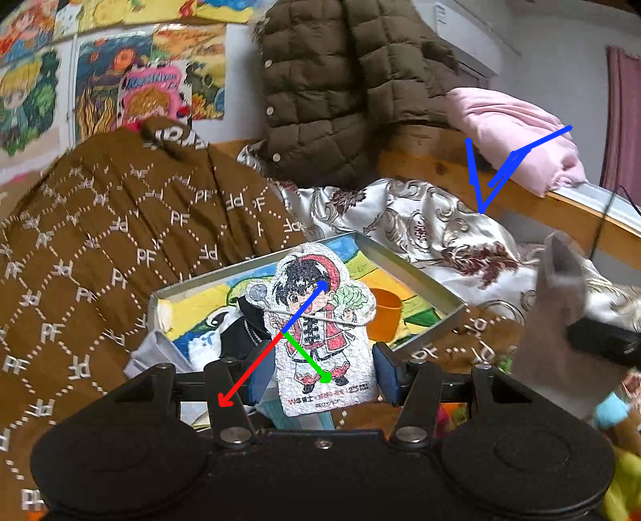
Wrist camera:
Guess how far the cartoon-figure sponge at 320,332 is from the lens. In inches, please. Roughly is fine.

5 inches.

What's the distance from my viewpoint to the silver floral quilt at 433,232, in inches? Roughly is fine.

21 inches.

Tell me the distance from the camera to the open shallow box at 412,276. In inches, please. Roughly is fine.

16 inches.

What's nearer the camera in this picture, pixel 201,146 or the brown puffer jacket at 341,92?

Pixel 201,146.

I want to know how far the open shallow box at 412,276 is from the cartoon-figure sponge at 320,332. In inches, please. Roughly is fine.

12 inches.

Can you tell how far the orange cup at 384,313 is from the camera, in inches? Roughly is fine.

12 inches.

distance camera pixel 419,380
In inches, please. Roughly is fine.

3 inches.

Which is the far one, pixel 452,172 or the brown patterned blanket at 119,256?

Pixel 452,172.

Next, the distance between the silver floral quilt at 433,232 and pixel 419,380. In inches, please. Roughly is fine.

19 inches.

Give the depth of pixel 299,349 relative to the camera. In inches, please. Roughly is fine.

5 inches.

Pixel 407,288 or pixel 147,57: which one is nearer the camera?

Pixel 407,288.

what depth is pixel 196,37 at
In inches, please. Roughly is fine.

27 inches.

